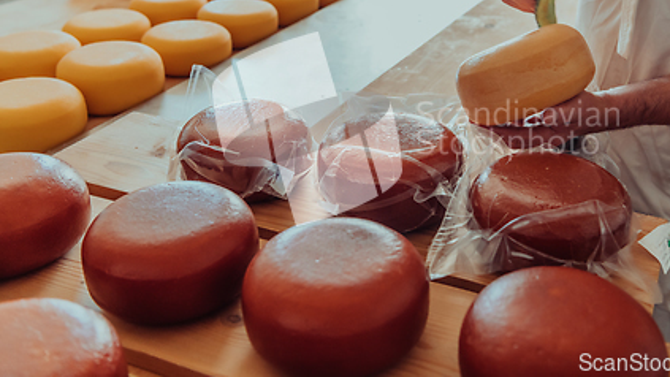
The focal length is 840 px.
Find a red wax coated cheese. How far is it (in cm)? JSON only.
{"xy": [170, 252], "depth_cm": 86.5}
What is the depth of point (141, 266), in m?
0.86
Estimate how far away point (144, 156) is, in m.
1.18
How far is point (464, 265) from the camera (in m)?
0.96
